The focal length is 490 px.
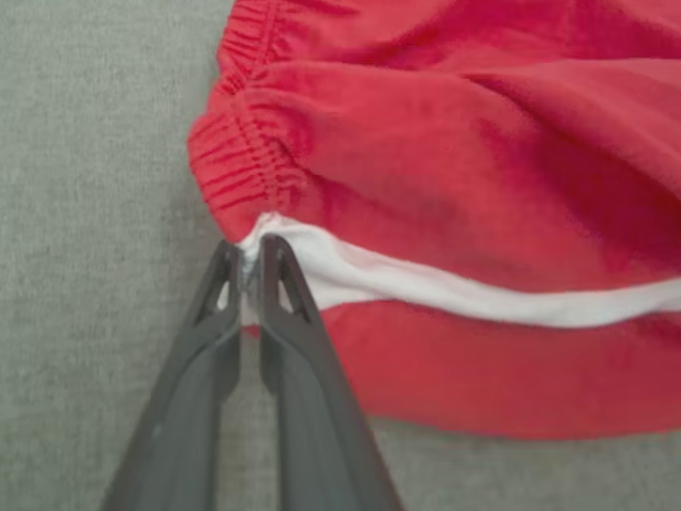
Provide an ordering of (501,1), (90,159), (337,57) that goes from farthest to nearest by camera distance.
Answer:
(501,1), (337,57), (90,159)

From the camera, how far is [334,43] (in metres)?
0.16

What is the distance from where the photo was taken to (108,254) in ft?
0.41

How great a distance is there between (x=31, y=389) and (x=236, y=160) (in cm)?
7.4

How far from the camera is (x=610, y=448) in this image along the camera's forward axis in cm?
15.1

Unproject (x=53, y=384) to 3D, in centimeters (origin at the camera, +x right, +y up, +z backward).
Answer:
(-6.8, -3.2, -11.0)

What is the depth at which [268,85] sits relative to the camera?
135mm

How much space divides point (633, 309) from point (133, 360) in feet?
0.45

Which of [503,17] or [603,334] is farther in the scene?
[503,17]

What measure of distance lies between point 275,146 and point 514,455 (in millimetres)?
101

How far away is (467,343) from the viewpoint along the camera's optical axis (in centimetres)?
14.3

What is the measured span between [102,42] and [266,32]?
0.06 m

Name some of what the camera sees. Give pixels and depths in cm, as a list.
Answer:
- gathered waistband [251,156]: 12.4 cm

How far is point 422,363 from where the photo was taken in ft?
0.45

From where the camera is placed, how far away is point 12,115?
5.41 inches

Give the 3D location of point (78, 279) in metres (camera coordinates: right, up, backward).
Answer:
(-0.069, -0.007, -0.121)

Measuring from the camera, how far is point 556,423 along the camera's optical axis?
0.15 metres

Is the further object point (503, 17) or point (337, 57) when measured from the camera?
point (503, 17)
